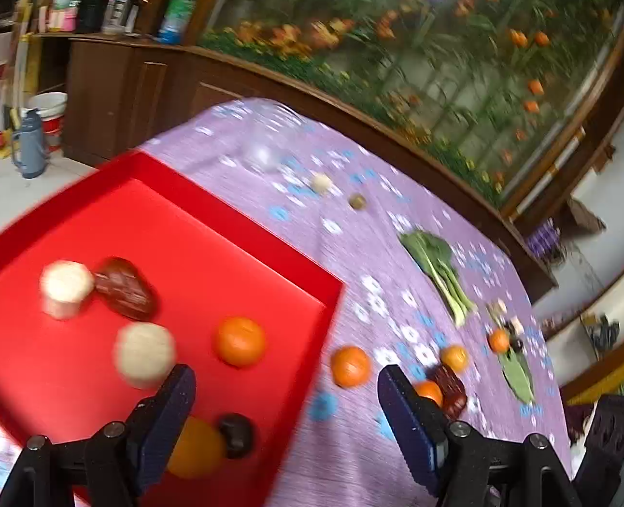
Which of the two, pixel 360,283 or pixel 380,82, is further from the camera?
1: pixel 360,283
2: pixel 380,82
2: pixel 380,82
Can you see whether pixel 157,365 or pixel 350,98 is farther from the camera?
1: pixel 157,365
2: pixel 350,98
2: pixel 350,98
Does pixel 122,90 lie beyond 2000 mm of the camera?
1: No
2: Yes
1: No
